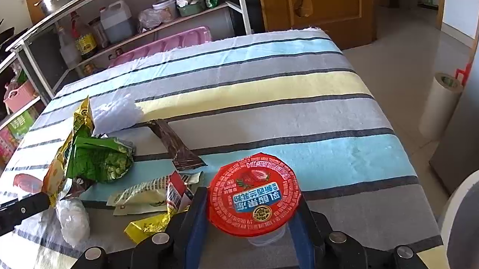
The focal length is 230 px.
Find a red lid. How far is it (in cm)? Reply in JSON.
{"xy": [255, 192], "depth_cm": 10.8}
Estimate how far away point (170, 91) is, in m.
0.282
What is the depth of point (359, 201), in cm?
13.7
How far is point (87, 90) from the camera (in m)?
0.364
